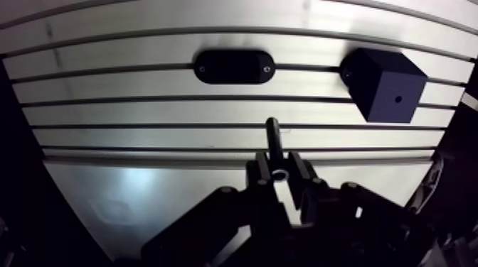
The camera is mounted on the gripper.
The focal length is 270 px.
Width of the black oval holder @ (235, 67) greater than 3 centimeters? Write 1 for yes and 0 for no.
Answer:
1
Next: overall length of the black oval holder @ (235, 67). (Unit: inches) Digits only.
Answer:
4.1
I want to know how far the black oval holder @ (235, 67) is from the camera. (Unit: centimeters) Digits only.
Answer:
32.9
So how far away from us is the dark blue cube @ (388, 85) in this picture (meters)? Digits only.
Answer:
0.280
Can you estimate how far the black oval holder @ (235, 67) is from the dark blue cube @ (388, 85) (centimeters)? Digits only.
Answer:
18.9
